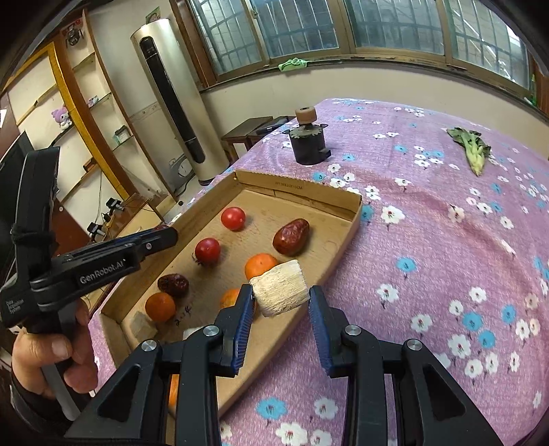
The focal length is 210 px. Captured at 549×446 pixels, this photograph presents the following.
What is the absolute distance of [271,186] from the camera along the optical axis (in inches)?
11.29

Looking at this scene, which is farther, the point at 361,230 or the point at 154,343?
the point at 361,230

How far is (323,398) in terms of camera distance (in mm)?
127

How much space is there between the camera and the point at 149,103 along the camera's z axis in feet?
4.559

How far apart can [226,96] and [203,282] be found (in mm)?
1842

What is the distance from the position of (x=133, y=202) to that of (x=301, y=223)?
6.088ft

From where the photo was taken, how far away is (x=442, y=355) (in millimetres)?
117

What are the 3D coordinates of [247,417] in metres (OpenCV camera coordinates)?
(-0.028, 0.151, 0.128)

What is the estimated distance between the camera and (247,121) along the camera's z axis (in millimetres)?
1528

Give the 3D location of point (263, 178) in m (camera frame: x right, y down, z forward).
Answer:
(-0.023, -0.081, 0.288)

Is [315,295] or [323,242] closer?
[315,295]

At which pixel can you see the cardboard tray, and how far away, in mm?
[347, 237], 185 mm

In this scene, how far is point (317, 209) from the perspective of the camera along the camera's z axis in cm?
26.3

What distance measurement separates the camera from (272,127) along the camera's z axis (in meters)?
1.214

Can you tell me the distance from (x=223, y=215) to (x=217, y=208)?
2.15 inches

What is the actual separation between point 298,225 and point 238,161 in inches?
9.98

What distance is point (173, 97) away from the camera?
1269mm

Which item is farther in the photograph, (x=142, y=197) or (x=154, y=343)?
(x=142, y=197)

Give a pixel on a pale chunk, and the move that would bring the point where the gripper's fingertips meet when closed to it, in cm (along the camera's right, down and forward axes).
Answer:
[280,292], offset (-0.1, -0.6, -1.6)
